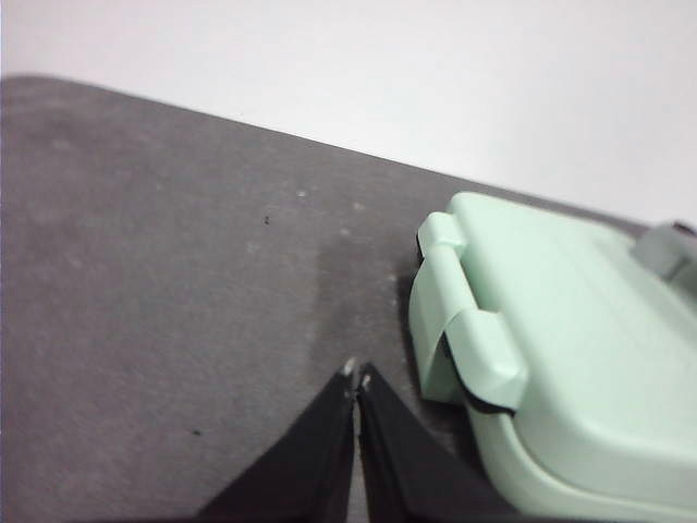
in the picture how much farther away the spot at (x=561, y=298) is than the spot at (x=112, y=406)
Roughly is fine. Spell it out.
Four centimetres
in the picture how much farther away the spot at (x=112, y=182) is than the spot at (x=659, y=291)
Roughly is fine. Spell it out.
Eleven centimetres
in the picture how much farther away the spot at (x=384, y=193) is than the spot at (x=525, y=213)
Roughly is fine. Spell it out.
Twenty centimetres
distance from camera to the spot at (x=171, y=24)? Roughly is fine. Spell it out.
Sixty-three centimetres
The spot at (x=112, y=406) and the spot at (x=112, y=182): distance? Roughly is fine. Spell it out.
Twenty-six centimetres
dist the spot at (x=659, y=291) to the spot at (x=384, y=193)? Roughly is fine. Spell it out.
Thirty-three centimetres
How far is the spot at (x=171, y=24) from the spot at (x=561, y=298)? Roughly is fine. Spell it out.
Fifty-eight centimetres
